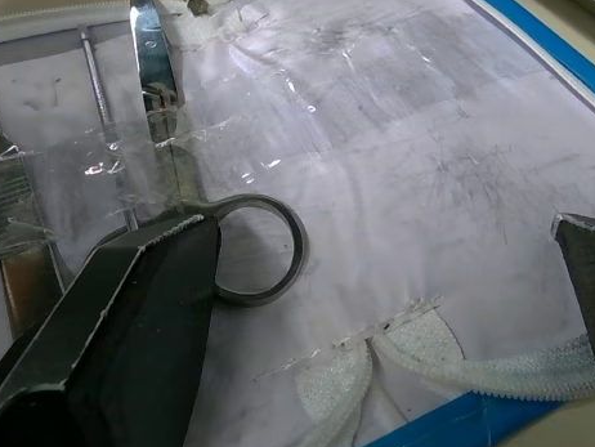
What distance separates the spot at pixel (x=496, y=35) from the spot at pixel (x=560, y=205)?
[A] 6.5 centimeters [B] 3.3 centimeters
[A]
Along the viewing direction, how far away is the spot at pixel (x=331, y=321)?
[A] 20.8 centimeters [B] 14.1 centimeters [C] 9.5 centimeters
[C]
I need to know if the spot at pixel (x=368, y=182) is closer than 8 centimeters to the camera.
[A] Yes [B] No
[B]
